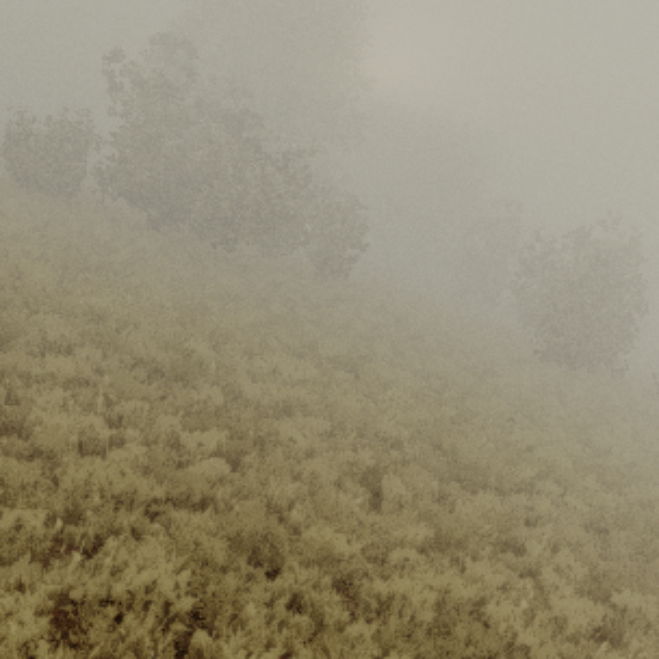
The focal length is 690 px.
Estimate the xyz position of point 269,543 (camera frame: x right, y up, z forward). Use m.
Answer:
(-0.60, -2.18, 7.00)

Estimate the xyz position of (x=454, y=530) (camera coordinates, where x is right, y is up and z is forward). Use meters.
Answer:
(1.51, -2.42, 8.21)

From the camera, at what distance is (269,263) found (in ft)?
112

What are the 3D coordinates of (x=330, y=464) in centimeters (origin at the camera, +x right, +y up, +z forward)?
(3, -187, 943)

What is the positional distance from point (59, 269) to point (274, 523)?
1192 cm

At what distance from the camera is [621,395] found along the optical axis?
26.8m

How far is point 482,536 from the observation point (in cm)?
850

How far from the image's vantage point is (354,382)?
1519 cm

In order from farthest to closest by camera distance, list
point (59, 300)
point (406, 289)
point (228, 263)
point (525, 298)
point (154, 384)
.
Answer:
1. point (406, 289)
2. point (525, 298)
3. point (228, 263)
4. point (59, 300)
5. point (154, 384)

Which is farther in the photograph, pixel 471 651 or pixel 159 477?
pixel 159 477

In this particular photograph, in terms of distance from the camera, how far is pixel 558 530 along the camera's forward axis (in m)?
9.94

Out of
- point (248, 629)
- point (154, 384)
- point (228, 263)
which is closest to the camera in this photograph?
point (248, 629)

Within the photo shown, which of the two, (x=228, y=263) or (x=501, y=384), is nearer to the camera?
(x=501, y=384)

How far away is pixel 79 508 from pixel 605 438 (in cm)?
1322

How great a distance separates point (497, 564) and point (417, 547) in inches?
38.6

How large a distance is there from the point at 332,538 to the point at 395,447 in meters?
5.37

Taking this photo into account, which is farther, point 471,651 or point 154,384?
point 154,384

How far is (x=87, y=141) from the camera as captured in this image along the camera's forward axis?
30.6 meters

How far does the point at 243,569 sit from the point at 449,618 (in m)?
1.98

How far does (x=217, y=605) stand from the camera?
5761 mm
